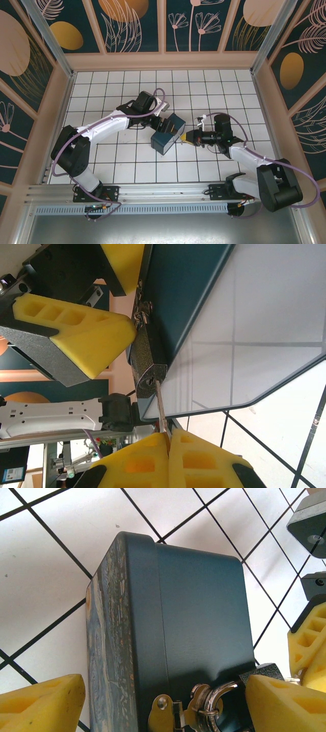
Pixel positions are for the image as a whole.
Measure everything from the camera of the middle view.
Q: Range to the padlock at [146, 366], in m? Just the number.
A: 0.100
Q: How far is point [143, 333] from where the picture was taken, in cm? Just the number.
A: 10.9
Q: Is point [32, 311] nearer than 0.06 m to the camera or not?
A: No
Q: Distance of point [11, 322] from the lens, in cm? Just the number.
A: 9.7
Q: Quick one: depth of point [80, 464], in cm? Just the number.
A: 107.5
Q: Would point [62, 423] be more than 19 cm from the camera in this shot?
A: Yes
